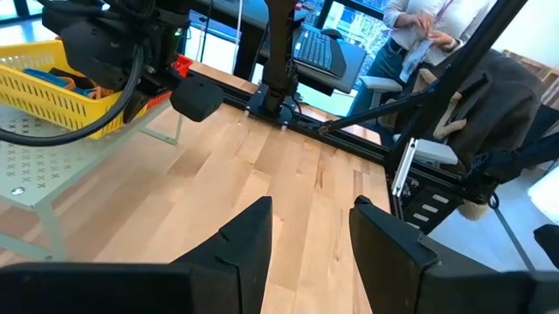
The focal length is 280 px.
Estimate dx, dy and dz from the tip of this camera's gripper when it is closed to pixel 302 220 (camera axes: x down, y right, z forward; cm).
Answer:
(9.7, 2.9, 43.3)

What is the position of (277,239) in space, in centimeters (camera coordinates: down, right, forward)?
(13.9, -0.8, 49.2)

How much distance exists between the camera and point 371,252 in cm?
8.3

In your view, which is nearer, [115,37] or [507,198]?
[115,37]

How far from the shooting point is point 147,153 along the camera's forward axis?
54.3 cm

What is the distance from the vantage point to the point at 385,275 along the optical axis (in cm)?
7.5

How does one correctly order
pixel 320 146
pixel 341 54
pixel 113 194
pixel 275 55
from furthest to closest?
pixel 341 54
pixel 320 146
pixel 275 55
pixel 113 194

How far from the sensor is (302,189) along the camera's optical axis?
60.7 centimetres

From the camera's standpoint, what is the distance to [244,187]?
55.8 centimetres

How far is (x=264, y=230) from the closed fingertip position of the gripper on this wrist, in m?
0.031

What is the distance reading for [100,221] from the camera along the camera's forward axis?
41.5 centimetres

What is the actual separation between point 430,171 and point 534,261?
1933 millimetres

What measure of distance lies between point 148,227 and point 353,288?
1.128ft

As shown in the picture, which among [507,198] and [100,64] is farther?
[507,198]

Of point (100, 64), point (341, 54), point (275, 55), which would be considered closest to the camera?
point (100, 64)

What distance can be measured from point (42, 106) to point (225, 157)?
1.114 feet

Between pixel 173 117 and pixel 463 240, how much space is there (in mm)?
2035

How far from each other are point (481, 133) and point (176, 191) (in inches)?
41.66

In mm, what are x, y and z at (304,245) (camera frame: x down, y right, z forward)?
(152, 39, 500)

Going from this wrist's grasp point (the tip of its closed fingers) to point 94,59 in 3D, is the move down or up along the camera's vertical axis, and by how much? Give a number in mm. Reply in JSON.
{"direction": "up", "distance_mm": 105}

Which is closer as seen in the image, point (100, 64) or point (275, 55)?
point (100, 64)

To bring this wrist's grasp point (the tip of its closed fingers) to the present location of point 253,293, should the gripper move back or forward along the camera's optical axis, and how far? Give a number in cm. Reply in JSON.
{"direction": "back", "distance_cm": 3.6}

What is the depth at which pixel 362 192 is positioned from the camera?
0.663 metres

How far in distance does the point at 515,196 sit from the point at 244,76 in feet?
9.419

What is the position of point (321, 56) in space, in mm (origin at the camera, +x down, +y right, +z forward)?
(-375, 144, 1023)

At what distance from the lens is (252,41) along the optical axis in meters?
0.974

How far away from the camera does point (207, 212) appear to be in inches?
19.18
